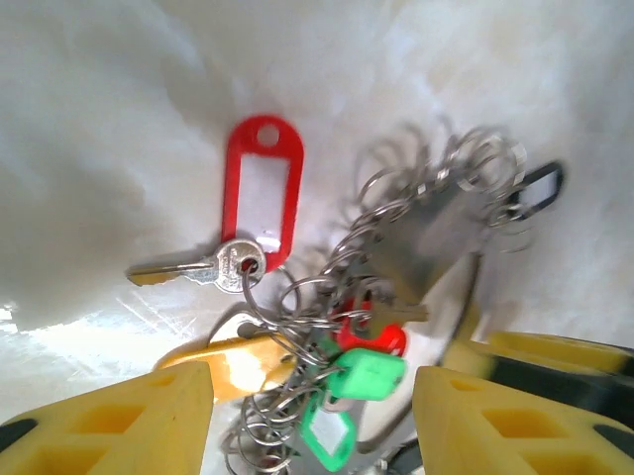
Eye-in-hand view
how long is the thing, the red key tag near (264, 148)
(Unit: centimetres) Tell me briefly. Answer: Estimated 3.9 centimetres.
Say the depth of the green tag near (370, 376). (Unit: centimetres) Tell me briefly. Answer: About 16.1 centimetres from the camera.
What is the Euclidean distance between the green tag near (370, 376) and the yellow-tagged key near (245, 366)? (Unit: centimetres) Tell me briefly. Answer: Approximately 5.6 centimetres.
